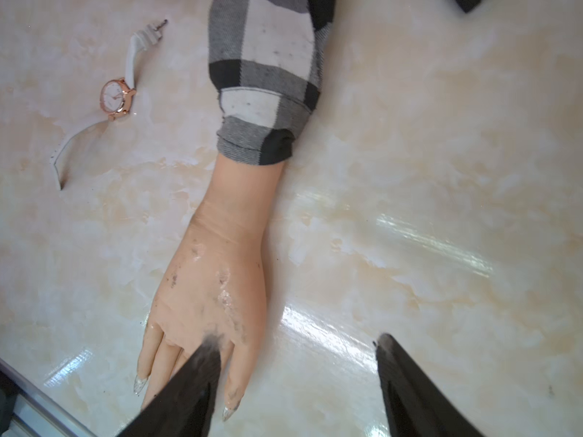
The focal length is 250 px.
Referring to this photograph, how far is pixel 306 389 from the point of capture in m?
0.188

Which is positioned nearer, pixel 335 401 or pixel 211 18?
pixel 211 18

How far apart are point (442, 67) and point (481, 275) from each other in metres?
0.131

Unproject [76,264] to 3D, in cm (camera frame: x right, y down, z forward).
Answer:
(-21.1, 4.2, 24.2)

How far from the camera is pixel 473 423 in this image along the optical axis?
16.2 cm

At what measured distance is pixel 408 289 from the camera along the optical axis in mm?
169

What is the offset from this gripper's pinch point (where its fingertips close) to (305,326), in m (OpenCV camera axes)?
(0.010, 0.027, 0.092)

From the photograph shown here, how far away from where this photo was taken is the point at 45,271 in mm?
253

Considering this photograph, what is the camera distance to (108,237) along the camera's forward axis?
9.12 inches

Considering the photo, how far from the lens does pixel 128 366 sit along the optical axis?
0.229m

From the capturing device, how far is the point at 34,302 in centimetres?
25.8

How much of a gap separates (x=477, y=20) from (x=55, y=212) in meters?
0.387

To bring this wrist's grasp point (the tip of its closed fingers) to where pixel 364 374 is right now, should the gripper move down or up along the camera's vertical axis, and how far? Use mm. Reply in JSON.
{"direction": "down", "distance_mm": 56}

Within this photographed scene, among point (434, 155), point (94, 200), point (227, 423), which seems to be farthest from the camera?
point (94, 200)

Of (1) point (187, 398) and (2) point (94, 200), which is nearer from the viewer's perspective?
(1) point (187, 398)

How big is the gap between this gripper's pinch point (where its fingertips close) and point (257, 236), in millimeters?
83

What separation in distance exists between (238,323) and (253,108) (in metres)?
0.125

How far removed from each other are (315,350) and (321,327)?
0.058 feet

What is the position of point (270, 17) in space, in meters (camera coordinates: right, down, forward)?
(-0.012, -0.108, 0.139)

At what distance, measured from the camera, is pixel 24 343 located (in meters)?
0.263

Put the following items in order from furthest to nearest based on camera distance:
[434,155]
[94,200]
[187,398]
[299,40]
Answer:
1. [94,200]
2. [434,155]
3. [299,40]
4. [187,398]

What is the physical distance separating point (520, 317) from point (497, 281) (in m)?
0.024

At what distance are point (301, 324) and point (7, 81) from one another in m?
0.385

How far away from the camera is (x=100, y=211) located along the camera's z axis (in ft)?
0.767

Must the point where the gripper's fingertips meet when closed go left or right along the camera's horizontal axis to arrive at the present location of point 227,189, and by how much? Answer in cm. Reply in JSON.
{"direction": "left", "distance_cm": 4.2}

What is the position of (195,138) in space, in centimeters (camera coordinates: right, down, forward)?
(-8.1, -6.3, 20.7)

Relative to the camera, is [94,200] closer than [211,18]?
No
